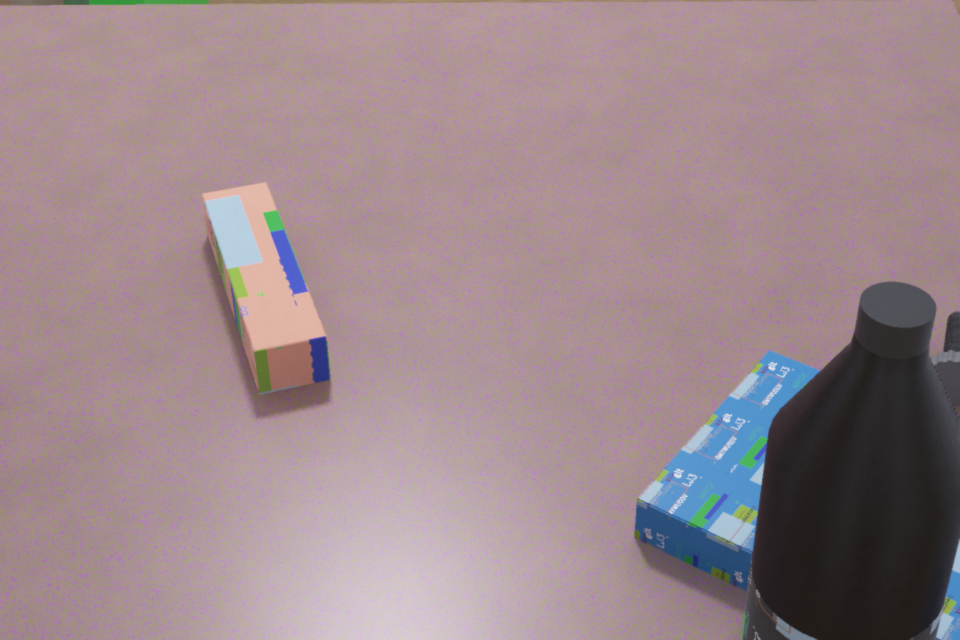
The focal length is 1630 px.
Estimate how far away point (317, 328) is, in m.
1.081
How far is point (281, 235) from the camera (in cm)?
116.4
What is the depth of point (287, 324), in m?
1.084
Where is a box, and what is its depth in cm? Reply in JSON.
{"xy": [266, 289], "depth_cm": 111.5}
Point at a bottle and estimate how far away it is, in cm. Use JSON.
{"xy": [861, 489], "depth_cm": 66.5}
